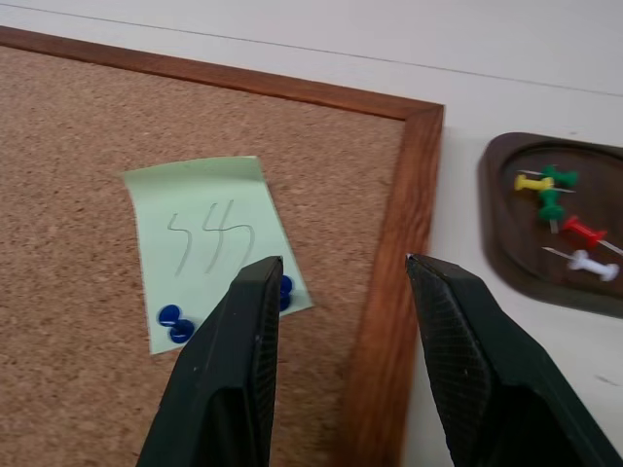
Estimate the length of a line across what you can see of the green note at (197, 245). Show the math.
Physical size ≈ 5.1 cm
Opposite edges: (141, 263), (280, 221)
Size in pixels = √((280 − 141)² + (263 − 221)²) = 145 px
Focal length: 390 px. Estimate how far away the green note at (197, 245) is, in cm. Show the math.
Distance from the camera = focal length × physical size / size in pixels = 390 × 5.1 / 145 = 13.7 cm
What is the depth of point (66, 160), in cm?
16.4
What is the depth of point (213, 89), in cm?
20.2
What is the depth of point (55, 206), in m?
0.15
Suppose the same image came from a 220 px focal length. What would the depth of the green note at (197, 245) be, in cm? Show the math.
Distance from the camera = focal length × physical size / size in pixels = 220 × 5.1 / 145 = 7.7 cm
